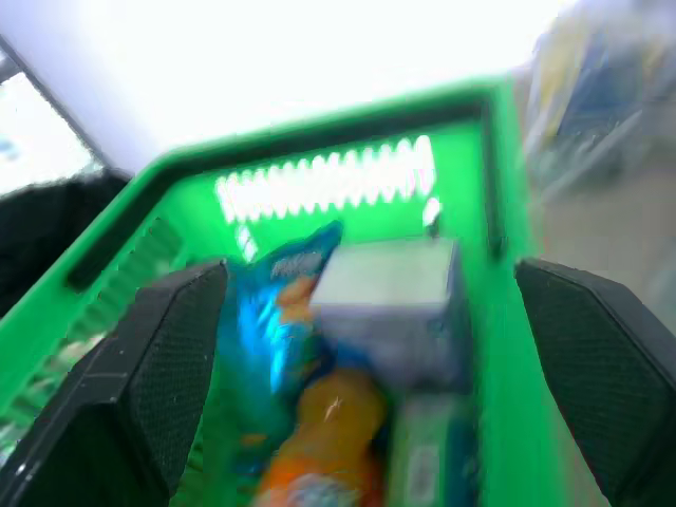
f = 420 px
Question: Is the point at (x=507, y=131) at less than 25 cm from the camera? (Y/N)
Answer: Y.

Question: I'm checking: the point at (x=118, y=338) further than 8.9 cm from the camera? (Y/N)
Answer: N.

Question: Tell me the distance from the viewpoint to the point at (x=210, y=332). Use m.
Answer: That's 0.089 m.

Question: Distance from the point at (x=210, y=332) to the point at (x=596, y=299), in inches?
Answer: Approximately 3.0 in.

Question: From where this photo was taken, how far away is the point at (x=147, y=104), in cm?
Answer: About 81.5 cm.

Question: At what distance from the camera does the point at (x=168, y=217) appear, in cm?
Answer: That's 32.8 cm.

